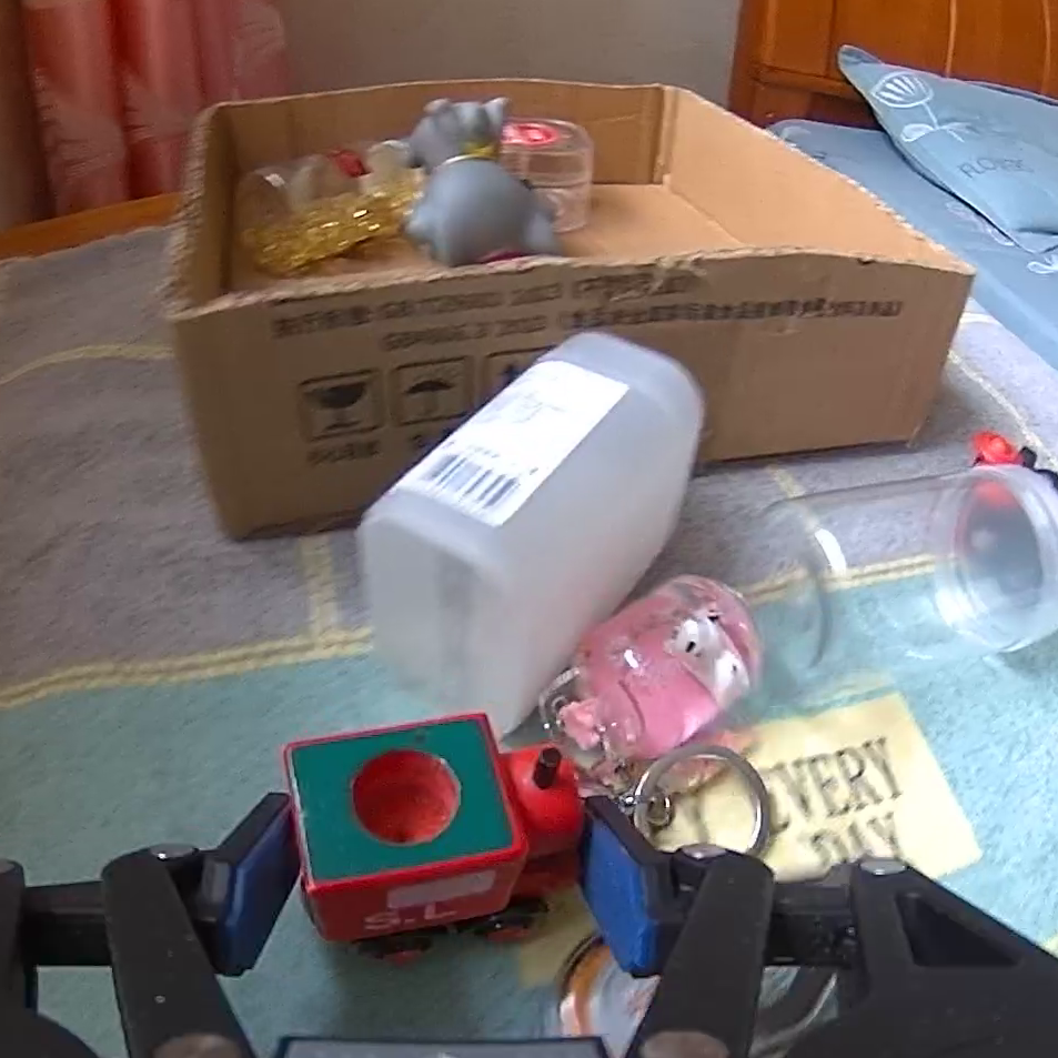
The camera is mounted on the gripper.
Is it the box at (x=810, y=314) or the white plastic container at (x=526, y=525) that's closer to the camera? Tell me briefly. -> the white plastic container
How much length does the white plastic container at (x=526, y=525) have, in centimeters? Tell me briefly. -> Around 9.8 centimeters long.
